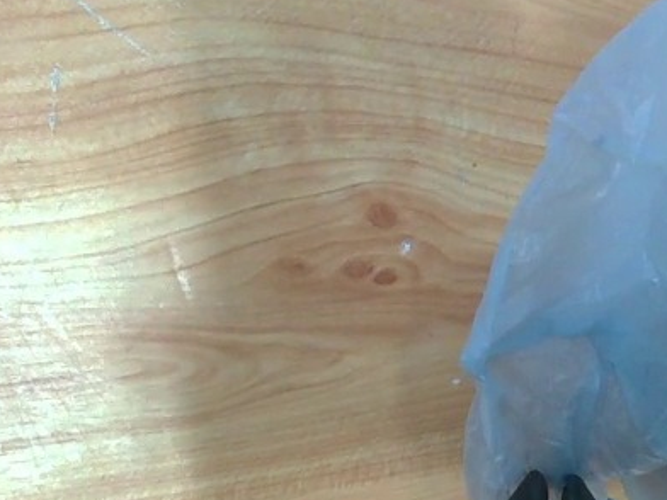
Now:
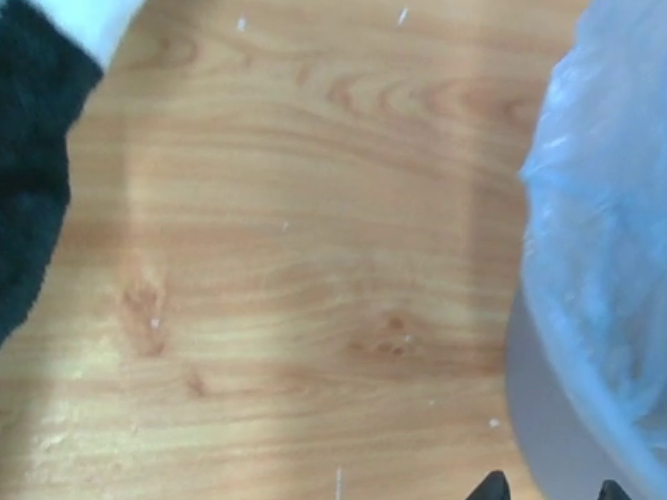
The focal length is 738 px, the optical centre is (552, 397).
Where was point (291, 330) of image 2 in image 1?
[138, 235]
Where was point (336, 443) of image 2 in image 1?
[258, 474]
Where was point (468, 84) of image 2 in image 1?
out of view
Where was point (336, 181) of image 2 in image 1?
out of view
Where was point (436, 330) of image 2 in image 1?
[466, 230]
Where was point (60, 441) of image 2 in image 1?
out of view
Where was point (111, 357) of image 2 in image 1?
out of view
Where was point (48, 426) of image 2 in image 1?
out of view
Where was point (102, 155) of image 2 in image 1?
out of view
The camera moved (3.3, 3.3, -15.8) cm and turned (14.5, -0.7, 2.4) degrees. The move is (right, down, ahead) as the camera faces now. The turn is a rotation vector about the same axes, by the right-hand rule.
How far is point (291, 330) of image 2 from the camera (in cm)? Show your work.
In image 1: (138, 235)
Lens distortion: small
With the camera's turn undone = (138, 235) rotated by (-14.5, 0.7, -2.4) degrees = (155, 441)
Disparity in x = 155 - 291 = -136 px
Pixels from centre = 155 - 552 = -397 px
Depth = (focal length · move right - pixels from centre · move ahead) / disparity = (738 · 3.3 - (-397) · (-15.8)) / (-136) = (2435.4 - 6272.6) / (-136) = -3837.2 / (-136) = 28.2 cm
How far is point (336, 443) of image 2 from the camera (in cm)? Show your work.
In image 1: (258, 474)
Lens distortion: small
With the camera's turn undone = (258, 474) rotated by (-14.5, 0.7, -2.4) degrees = (258, 685)
Disparity in y = 685 - 443 = 242 px
Pixels from centre = 685 - 397 = 288 px
Depth = (focal length · move down - pixels from centre · move ahead) / disparity = (738 · 3.3 - 288 · (-15.8)) / 242 = (2435.4 - (-4550.4)) / 242 = 6985.8 / 242 = 28.9 cm
